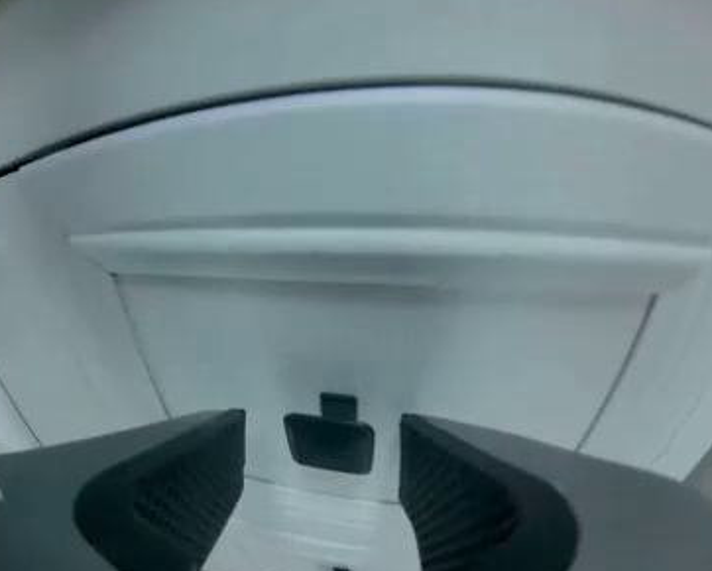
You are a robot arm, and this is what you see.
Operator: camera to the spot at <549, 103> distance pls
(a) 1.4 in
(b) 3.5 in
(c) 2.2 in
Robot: (c) 2.2 in
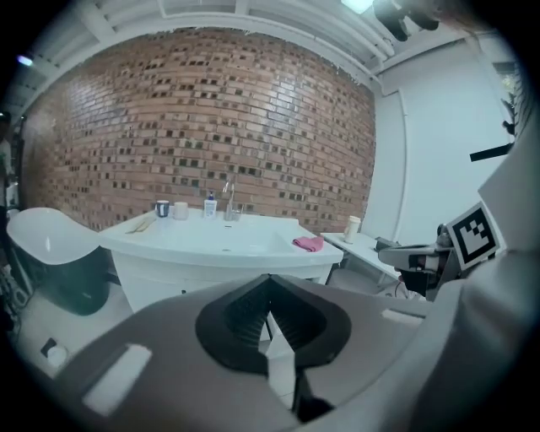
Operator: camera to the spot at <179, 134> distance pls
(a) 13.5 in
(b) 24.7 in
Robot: (b) 24.7 in
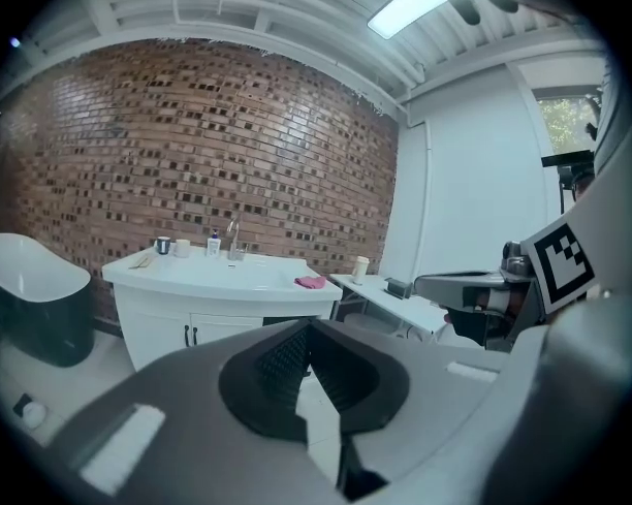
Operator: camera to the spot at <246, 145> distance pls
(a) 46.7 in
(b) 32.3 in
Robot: (b) 32.3 in
